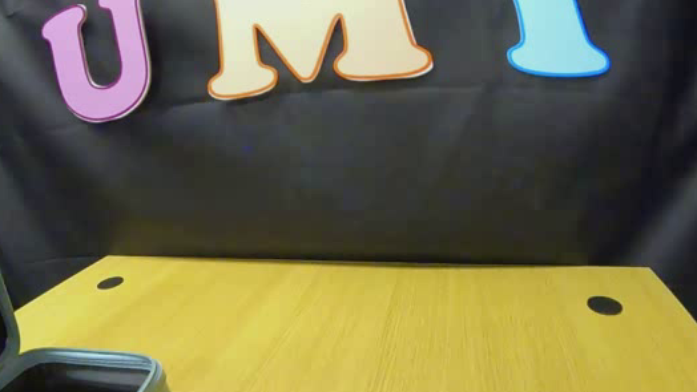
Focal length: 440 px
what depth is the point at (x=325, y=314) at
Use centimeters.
57.1 cm
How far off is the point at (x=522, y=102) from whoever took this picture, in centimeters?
63.8 cm
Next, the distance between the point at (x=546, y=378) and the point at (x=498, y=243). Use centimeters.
32.6 cm
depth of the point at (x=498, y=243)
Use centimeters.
69.6 cm
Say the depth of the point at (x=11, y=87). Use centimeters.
71.5 cm
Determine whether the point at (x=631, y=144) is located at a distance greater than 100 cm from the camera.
no
